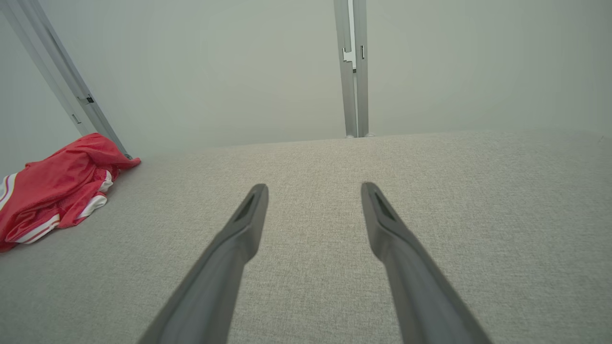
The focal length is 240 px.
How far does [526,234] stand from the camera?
0.743 ft

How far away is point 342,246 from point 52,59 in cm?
113.1

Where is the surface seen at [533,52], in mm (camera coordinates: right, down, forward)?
(565, -295, 560)

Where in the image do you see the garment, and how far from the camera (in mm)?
(58, 191), 377 mm

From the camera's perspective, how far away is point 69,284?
277 millimetres

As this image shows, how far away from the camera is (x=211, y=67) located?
74.1 centimetres

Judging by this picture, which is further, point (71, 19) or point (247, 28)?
point (71, 19)

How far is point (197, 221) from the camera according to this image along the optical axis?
1.059ft

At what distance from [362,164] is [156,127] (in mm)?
870

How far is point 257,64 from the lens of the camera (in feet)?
2.336

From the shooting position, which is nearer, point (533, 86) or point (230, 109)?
point (533, 86)

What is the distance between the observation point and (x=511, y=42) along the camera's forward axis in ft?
1.835

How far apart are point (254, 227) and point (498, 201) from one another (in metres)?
0.300

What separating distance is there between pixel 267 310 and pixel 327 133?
0.643 m

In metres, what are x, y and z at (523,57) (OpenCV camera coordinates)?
(0.546, -0.286, 0.570)

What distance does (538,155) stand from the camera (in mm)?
332

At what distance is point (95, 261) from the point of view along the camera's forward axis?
0.298m
